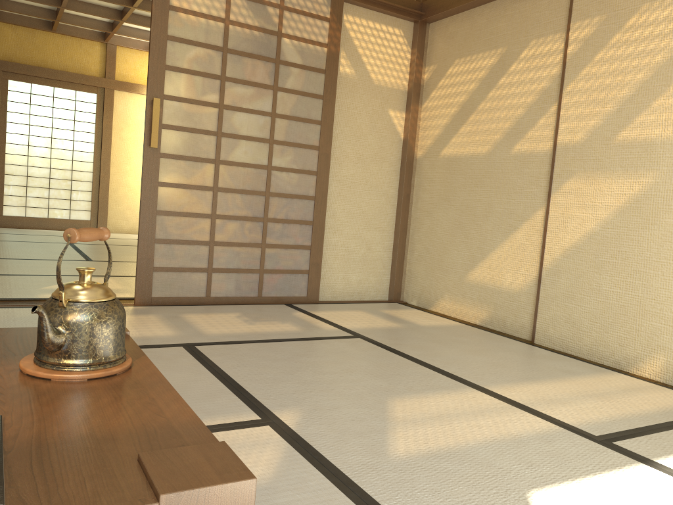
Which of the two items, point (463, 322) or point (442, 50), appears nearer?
point (463, 322)

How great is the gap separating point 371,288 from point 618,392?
232 centimetres

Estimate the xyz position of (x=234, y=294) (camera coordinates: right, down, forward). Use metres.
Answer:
(-0.70, 0.29, 4.01)

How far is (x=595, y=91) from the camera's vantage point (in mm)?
3283

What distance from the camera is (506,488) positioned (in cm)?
159

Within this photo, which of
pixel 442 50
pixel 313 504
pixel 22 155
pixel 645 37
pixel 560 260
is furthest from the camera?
pixel 22 155

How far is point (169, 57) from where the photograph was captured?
11.9ft

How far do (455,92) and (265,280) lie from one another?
1969mm

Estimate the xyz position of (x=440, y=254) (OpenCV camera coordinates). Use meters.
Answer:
(0.78, 0.01, 4.41)

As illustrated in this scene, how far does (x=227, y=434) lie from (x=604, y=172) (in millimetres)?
2518

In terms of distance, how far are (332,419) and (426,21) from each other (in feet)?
11.7

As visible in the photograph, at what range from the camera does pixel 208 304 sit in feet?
12.8

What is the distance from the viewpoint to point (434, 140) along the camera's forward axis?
452cm

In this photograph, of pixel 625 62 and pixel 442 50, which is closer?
pixel 625 62

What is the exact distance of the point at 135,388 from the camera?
1133 mm

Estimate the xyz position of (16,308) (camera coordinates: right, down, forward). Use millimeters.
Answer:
(-1805, 313, 3284)

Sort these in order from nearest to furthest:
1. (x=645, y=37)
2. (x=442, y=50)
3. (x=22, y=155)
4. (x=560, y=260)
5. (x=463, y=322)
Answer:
(x=645, y=37)
(x=560, y=260)
(x=463, y=322)
(x=442, y=50)
(x=22, y=155)

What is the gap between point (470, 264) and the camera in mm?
4134

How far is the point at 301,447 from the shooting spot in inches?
68.5

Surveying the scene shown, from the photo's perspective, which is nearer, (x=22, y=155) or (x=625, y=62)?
(x=625, y=62)

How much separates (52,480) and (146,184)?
307 cm

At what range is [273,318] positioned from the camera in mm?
3606

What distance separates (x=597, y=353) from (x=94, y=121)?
8.14m
